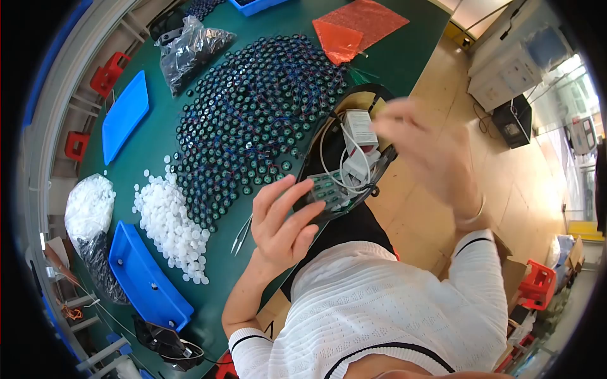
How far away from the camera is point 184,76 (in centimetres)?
40.6

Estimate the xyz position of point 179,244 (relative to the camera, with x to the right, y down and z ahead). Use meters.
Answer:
(-0.326, 0.140, 0.370)

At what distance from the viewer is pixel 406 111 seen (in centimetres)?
14.3

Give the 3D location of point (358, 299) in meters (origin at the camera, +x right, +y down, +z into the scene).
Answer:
(0.067, 0.169, 0.251)

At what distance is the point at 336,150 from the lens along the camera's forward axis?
34.3cm

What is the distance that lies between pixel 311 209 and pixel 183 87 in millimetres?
535

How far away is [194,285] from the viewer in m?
0.383

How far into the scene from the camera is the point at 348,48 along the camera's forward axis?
41.4cm

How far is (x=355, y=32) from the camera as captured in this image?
41.6cm

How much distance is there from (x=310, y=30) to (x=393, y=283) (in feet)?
2.101

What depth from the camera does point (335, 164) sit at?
33.8 centimetres

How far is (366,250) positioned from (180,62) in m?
0.753

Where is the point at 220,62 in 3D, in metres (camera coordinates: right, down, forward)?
(-0.271, -0.358, 0.423)

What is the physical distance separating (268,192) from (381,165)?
6.09 inches

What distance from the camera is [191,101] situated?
0.420 metres

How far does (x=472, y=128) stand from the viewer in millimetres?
1112
